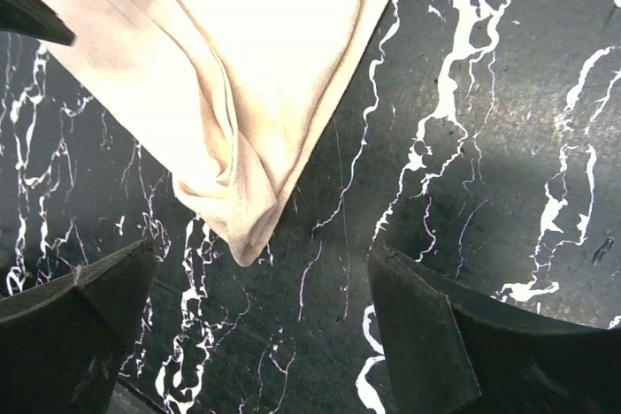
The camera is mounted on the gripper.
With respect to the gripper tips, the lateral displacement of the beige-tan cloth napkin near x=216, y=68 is 1.1 inches left.
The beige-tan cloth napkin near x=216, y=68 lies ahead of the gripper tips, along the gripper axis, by 5.0 inches.
